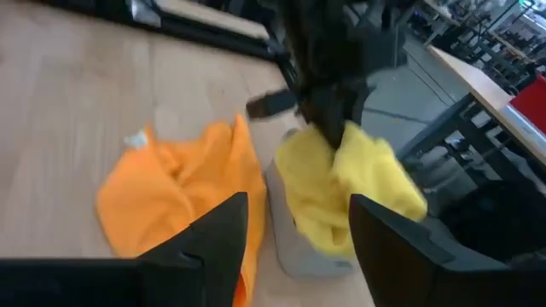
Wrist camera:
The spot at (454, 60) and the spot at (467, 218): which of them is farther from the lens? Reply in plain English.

The spot at (467, 218) is the more distant one.

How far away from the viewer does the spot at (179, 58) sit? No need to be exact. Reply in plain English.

523 mm from the camera.

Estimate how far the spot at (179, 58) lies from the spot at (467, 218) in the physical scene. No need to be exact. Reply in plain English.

Looks like 2452 mm.

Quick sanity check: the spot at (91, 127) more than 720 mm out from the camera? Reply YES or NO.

NO.

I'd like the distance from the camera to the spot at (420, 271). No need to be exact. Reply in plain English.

Looks like 63 mm.

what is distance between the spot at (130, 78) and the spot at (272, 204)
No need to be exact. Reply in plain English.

That's roughly 297 mm.

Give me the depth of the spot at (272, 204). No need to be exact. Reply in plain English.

The camera is 385 mm from the spot at (272, 204).

